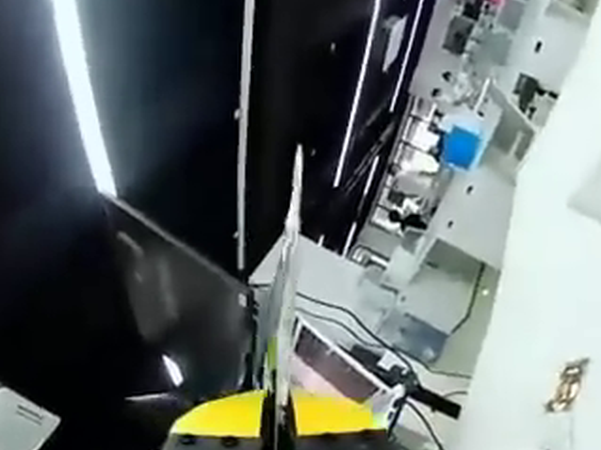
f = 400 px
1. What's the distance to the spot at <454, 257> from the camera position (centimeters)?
364.0cm
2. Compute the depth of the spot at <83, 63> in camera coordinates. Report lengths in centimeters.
160.3cm
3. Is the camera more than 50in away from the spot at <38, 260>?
yes
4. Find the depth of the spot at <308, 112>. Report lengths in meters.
4.185m
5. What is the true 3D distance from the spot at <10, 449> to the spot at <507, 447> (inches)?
122.3in
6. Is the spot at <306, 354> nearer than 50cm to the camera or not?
no
